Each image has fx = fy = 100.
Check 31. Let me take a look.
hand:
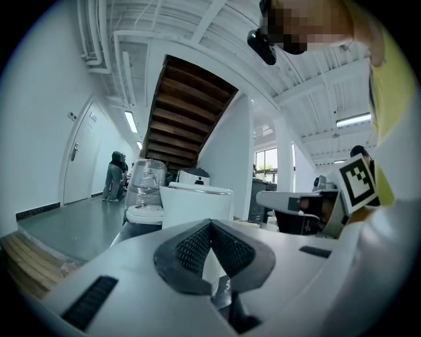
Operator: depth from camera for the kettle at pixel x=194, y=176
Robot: Estimated at 5.3ft.
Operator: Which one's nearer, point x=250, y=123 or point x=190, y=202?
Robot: Going with point x=190, y=202.
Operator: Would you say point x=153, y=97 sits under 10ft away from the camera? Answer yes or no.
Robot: yes
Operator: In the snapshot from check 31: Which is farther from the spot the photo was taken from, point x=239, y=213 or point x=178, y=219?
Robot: I think point x=239, y=213.
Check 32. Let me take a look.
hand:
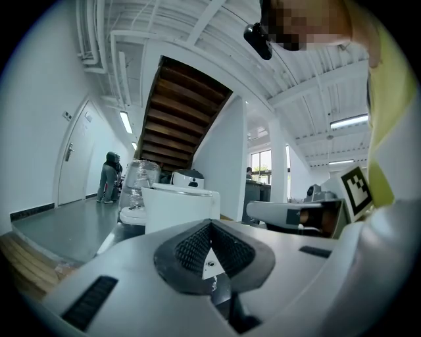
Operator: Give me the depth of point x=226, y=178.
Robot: I'd say 4.9ft.
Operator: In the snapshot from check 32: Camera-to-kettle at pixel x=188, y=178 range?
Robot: 5.2ft from the camera.
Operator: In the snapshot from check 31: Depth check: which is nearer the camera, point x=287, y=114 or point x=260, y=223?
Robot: Point x=260, y=223, by the look of it.
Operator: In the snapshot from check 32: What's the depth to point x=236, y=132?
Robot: It's about 4.9ft away.
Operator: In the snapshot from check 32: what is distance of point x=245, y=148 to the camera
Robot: Estimated at 4.4ft.
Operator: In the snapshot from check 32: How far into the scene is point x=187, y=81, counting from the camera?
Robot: Maybe 4.3ft.
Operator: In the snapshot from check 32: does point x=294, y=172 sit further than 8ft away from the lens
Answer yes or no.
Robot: yes
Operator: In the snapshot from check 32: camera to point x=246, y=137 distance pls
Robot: Point x=246, y=137 sits about 4.5ft away.
